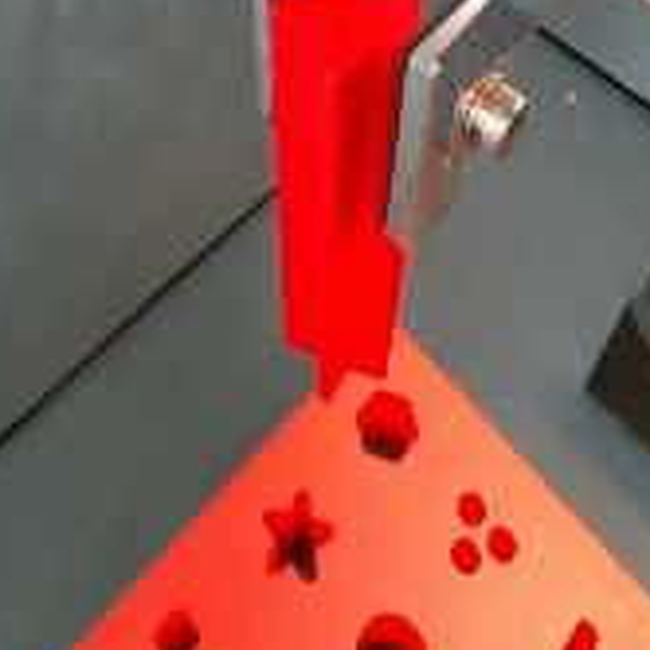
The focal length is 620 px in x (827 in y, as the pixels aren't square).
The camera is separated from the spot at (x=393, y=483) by 13 in.
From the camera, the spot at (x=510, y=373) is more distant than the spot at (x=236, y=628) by 5 in.
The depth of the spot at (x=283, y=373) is 17 in.
